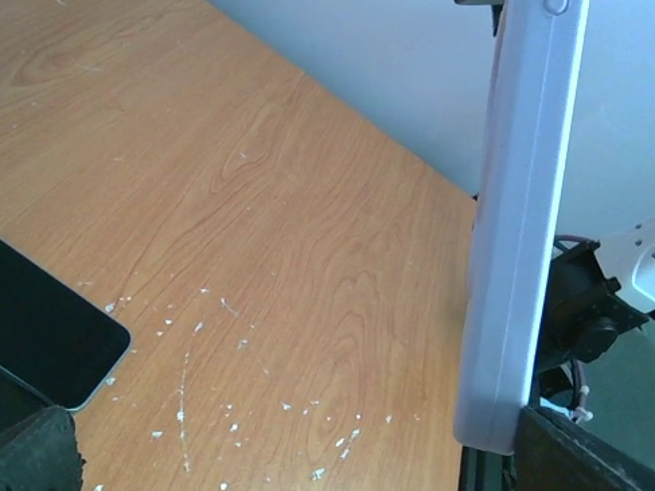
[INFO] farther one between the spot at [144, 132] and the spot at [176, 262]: The spot at [144, 132].
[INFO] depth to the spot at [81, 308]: 0.344 metres.
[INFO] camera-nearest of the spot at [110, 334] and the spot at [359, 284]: The spot at [110, 334].
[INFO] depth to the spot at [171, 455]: 0.330 metres.
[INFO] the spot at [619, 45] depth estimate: 0.672 metres.
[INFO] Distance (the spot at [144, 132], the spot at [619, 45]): 0.579 metres.
